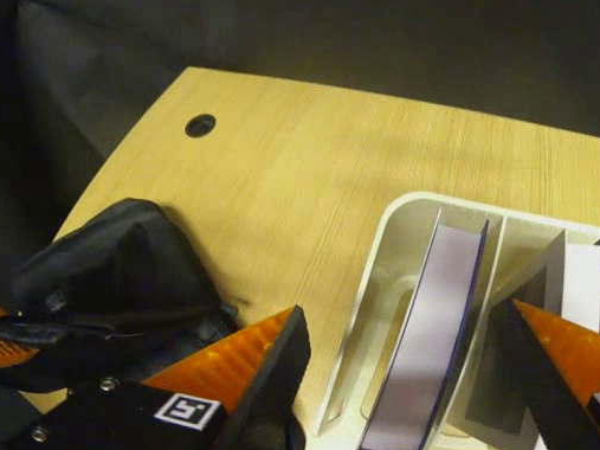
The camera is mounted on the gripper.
Where along the depth axis is point (x=565, y=406), counting from the camera? Use inches.
Point (x=565, y=406) sits about 2.9 in away.
distance point (x=281, y=1) and point (x=501, y=50)
Use inches.
I get 11.8 in.
Which is closest to the camera between point (x=155, y=262) and point (x=336, y=438)?
Closer: point (x=336, y=438)
What's the distance to point (x=281, y=1) from the camera position? Use inches.
It's about 17.0 in away.
How much distance separates the camera from point (x=478, y=59)? Use inches.
Estimated at 15.4 in.
Given point (x=541, y=187) and point (x=501, y=50), return the one farther from the camera.
Farther: point (x=541, y=187)
